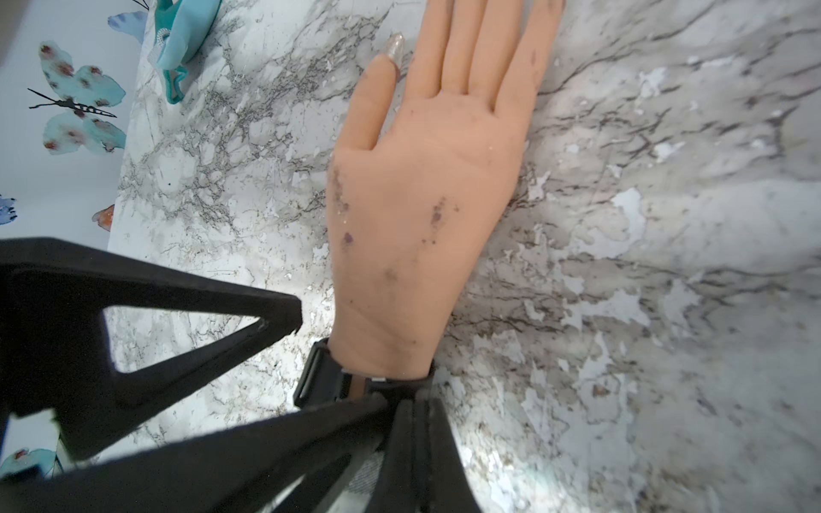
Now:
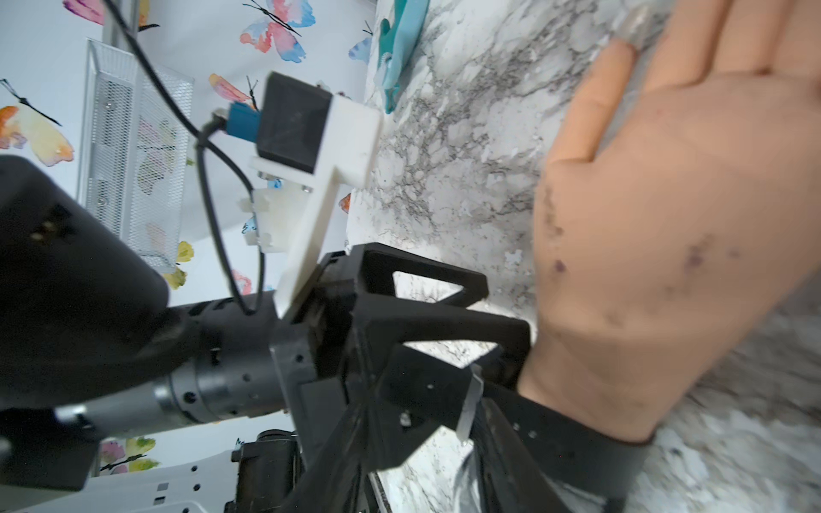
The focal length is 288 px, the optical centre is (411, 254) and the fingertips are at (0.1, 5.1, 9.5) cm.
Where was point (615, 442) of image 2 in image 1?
[405, 383]
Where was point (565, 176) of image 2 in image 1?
[349, 159]
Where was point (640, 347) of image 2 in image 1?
[410, 293]
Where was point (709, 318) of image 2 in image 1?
[448, 261]
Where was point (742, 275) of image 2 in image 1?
[462, 224]
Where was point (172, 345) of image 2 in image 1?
out of view
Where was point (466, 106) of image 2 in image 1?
[268, 104]
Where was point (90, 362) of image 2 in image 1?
out of view
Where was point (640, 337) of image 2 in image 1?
[408, 284]
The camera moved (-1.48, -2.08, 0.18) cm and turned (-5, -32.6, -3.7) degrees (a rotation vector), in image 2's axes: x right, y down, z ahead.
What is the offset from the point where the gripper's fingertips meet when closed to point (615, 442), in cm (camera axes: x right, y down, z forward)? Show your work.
In image 1: (405, 383)
Lens distortion: small
Without the rotation = (405, 383) rotated by (5, 32.6, 3.7) degrees = (574, 376)
Shift in y = 376 − 442 = -66 px
Pixels from centre = 376 − 254 = 122 px
Depth = (focal length × move down − pixels from centre × move ahead) ÷ shift = (288 × (-2.08) − 122 × 0.18) ÷ (-66) = (-599.04 − 21.96) ÷ (-66) = -621 ÷ (-66) = 9.4 cm
Right of the camera ≈ 6.7 cm
Down from the camera ≈ 5.7 cm
Offset = (right, down, depth) − fingertips = (6.7, 5.7, 9.4) − (0.1, 5.1, 9.5) = (6.6, 0.6, -0.1) cm
Is that point where the fingertips would close? no
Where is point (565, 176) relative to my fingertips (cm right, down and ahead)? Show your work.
In image 1: (349, 159)
Lens distortion: small
Without the rotation = (349, 159) rotated by (5, 32.6, 3.7) degrees = (527, 126)
Shift in y = 126 − 176 = -50 px
Pixels from centre = 126 − 254 = -128 px
Depth = (focal length × move down − pixels from centre × move ahead) ÷ shift = (288 × (-2.08) − (-128) × 0.18) ÷ (-50) = (-599.04 − (-23.04)) ÷ (-50) = -576 ÷ (-50) = 11.5 cm
Right of the camera ≈ 6.1 cm
Down from the camera ≈ -2.9 cm
Offset = (right, down, depth) − fingertips = (6.1, -2.9, 11.5) − (0.1, 5.1, 9.5) = (6.0, -8.0, 2.0) cm
Is that point where the fingertips would close? no
